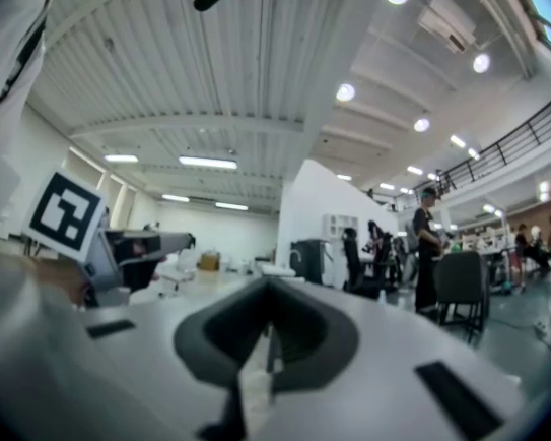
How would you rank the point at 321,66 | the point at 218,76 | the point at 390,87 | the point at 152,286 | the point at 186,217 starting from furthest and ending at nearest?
the point at 186,217
the point at 390,87
the point at 152,286
the point at 218,76
the point at 321,66

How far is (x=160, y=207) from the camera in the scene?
20.181 feet

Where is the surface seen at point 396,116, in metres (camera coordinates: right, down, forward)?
(5.177, -4.222, 4.554)

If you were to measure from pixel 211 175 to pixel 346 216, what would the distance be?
3.915 m

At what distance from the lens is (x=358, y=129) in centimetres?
576.2

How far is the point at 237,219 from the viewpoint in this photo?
6.691 meters

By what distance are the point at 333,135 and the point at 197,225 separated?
7553 mm

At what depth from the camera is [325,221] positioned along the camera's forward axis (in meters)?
4.186

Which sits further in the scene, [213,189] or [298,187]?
[213,189]

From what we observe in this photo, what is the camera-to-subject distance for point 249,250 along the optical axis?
21.624 ft

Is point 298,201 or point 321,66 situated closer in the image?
point 321,66

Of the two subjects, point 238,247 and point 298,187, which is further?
point 238,247

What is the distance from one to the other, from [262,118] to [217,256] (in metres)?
5.587

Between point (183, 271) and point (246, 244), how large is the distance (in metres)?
4.087

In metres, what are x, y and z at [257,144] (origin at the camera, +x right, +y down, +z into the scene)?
(-0.331, -1.379, 2.554)

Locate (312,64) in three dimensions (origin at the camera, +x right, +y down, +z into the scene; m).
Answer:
(0.395, -1.577, 1.074)

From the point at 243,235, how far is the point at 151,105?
18.618ft

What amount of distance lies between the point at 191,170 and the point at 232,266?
169.30 inches

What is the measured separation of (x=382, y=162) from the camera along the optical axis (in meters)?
7.161

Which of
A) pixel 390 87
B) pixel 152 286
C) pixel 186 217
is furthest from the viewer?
pixel 186 217

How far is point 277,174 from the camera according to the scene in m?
3.630

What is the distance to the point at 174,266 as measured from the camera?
8.605ft

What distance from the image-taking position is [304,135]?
1.905 meters
